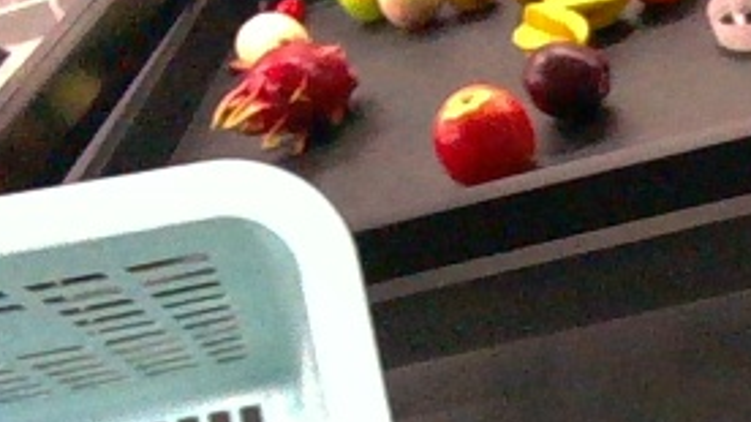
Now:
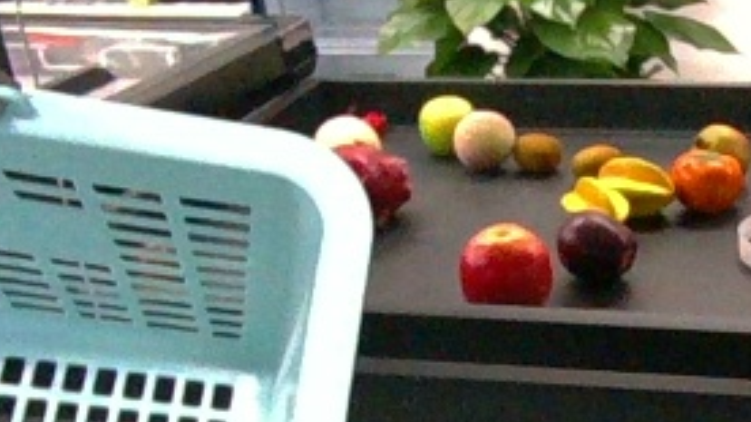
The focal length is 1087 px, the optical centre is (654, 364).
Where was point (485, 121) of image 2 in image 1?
out of view
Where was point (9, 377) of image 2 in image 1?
out of view
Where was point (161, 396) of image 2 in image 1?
out of view
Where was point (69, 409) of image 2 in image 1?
out of view
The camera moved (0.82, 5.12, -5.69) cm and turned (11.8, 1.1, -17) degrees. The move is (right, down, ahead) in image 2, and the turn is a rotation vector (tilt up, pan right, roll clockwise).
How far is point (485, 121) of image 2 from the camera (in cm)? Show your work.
Match in image 1: out of view, so can't triangulate
Depth ≈ 142.4 cm
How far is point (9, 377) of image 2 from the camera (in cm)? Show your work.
Match in image 1: out of view, so can't triangulate
Depth ≈ 52.6 cm
